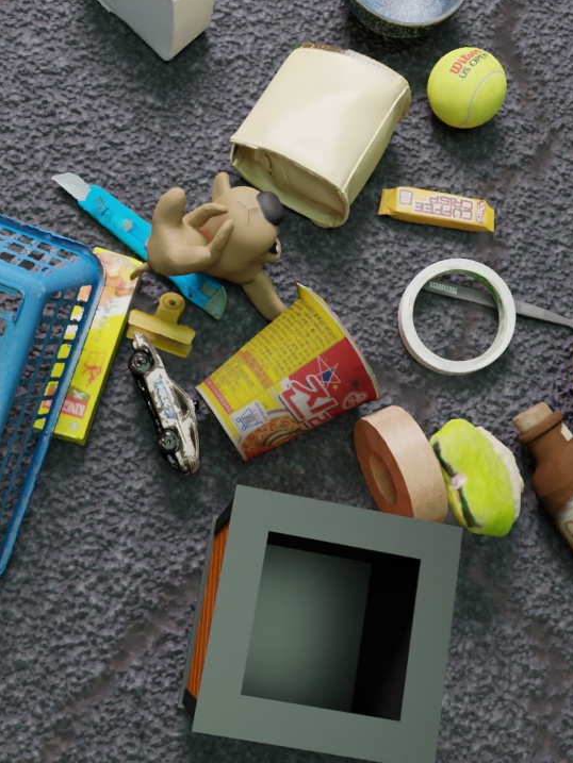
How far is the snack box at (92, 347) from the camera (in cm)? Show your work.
Opposite edges: (117, 252), (76, 443)
Physical size ≈ 14.8 cm
Apparent size = √((117 − 76)² + (443 − 252)²) = 195 px
Focal length ≈ 980 px
Depth = focal length × physical size / apparent size = 980 × 14.8 / 195 = 74.4 cm
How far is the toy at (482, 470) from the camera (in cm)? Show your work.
Opposite edges: (462, 418), (500, 536)
Physical size ≈ 9.3 cm
Apparent size = √((500 − 462)² + (536 − 418)²) = 124 px
Depth = focal length × physical size / apparent size = 980 × 9.3 / 124 = 73.5 cm
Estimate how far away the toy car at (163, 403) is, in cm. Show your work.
Opposite edges: (141, 332), (194, 473)
Physical size ≈ 11.3 cm
Apparent size = √((194 − 141)² + (473 − 332)²) = 151 px
Depth = focal length × physical size / apparent size = 980 × 11.3 / 151 = 73.3 cm
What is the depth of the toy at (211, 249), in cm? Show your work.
Opposite edges: (152, 217), (280, 258)
Physical size ≈ 10.1 cm
Apparent size = √((280 − 152)² + (258 − 217)²) = 134 px
Depth = focal length × physical size / apparent size = 980 × 10.1 / 134 = 73.9 cm
